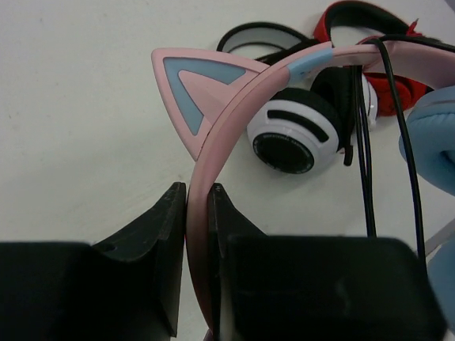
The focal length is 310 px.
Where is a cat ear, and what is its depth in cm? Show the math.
Position in the image: (199, 80)
Edge pixels: (153, 52), (224, 107)
Size in pixels = √((224 − 153)² + (107 − 52)²) = 90 px
Actual size ≈ 3.9 cm
Distance = focal length × actual size / size in pixels = 310 × 3.9 / 90 = 13.4 cm
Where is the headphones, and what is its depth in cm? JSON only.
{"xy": [297, 133], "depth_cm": 28.7}
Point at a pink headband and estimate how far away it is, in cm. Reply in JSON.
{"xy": [226, 105], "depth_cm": 13.2}
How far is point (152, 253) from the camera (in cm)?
6.7
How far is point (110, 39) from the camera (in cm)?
37.5
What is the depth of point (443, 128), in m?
0.143
